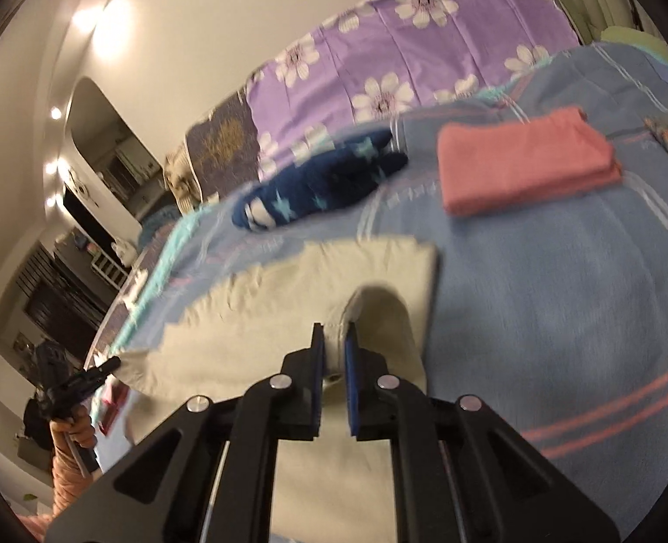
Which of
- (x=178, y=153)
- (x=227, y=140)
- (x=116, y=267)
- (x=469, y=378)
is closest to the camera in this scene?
(x=469, y=378)

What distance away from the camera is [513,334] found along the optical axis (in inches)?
5.54

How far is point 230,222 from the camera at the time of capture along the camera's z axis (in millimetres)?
774

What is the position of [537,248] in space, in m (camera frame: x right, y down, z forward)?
(0.155, -0.016, 0.160)

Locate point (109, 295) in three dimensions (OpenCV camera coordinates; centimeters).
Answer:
(-377.9, 44.5, 331.4)

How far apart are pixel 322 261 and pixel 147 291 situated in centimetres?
77.3

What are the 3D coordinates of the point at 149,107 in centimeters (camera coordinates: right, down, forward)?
(-127.6, -111.4, 125.5)

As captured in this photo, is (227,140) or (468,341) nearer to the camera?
(468,341)

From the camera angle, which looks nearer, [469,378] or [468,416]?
[468,416]

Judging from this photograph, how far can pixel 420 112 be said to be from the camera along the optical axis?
0.557m

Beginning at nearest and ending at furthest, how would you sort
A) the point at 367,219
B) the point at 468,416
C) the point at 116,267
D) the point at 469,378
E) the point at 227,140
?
the point at 468,416 → the point at 469,378 → the point at 367,219 → the point at 227,140 → the point at 116,267

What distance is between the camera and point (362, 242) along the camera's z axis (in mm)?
287

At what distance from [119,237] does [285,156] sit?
3046 mm

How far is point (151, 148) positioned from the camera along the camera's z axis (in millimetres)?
1532

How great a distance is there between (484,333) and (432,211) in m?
0.151

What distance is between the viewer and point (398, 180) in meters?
0.372

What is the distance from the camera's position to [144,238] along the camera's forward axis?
1.195 m

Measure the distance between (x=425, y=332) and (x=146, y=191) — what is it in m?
4.278

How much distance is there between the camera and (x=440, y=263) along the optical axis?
21.5 cm

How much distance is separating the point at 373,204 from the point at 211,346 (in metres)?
0.283

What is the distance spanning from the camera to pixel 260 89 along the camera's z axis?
988 millimetres

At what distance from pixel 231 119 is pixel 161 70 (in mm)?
742

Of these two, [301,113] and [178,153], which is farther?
[178,153]
